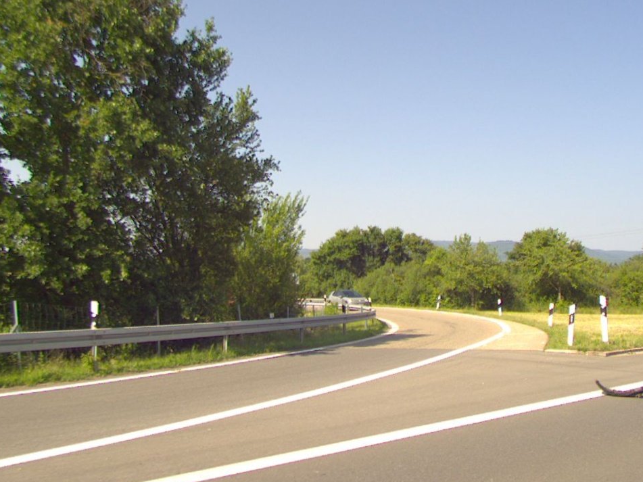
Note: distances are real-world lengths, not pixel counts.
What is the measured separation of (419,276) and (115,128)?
53568 mm

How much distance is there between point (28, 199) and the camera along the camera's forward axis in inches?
559

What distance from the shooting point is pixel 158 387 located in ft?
33.7

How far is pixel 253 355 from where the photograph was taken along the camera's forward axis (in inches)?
626

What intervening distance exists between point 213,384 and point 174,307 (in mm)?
6311

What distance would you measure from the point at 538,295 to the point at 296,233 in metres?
40.5

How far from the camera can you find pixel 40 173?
48.7ft

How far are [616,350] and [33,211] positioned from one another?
12.8 m

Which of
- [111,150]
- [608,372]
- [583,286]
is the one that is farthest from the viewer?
[583,286]

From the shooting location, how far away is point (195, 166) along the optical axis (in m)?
15.9

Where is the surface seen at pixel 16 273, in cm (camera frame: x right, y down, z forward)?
(-695, 72, 1544)

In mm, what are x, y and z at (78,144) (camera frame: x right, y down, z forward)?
(-5047, -1921, 14201)

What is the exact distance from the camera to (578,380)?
1014 centimetres

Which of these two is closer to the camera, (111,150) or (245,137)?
(111,150)

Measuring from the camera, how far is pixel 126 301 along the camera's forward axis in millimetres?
16555

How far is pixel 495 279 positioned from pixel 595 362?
1826 inches

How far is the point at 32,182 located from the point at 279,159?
739cm

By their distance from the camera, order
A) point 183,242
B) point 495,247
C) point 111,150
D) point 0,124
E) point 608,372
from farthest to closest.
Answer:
point 495,247 > point 183,242 > point 0,124 > point 111,150 > point 608,372

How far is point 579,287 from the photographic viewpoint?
201 ft

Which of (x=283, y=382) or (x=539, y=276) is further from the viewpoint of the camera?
(x=539, y=276)

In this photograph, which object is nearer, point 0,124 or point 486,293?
point 0,124

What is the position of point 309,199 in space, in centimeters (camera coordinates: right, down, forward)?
(-49, -156, 2697)

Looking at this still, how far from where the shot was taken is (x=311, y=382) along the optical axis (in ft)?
33.6
